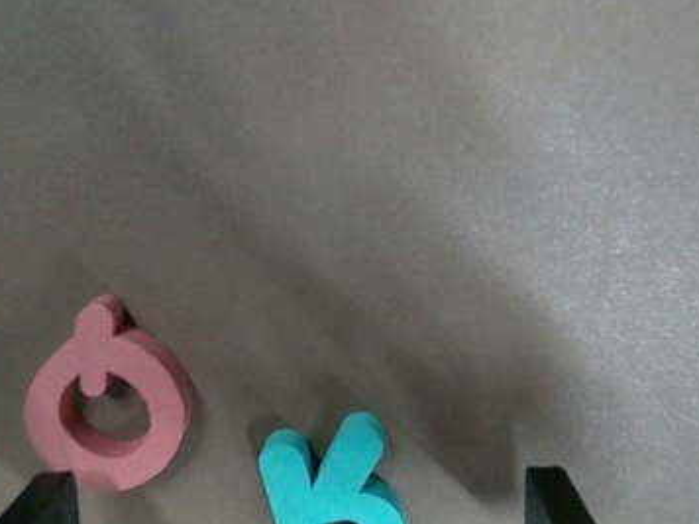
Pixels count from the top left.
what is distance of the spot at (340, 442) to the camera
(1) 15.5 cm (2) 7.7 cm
1
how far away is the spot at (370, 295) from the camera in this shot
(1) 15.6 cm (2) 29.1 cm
1
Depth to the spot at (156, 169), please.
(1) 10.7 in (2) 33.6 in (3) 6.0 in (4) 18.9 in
3
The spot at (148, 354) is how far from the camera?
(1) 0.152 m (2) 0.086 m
1
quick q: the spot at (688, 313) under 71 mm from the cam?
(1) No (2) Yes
1
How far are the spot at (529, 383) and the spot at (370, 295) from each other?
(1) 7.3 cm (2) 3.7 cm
2
